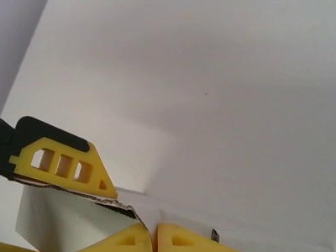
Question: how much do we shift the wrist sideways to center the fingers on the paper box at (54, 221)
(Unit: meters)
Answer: Left 0.051 m.

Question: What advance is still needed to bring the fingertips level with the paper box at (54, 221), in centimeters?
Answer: 5.7 cm.

